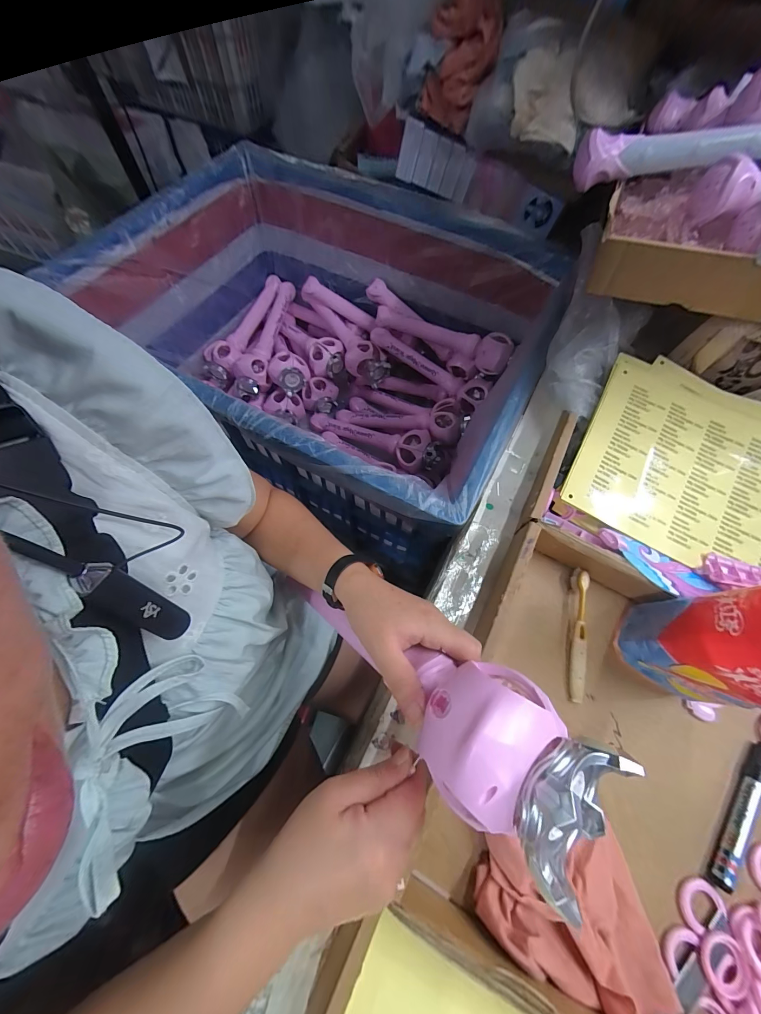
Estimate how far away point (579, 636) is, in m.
0.364
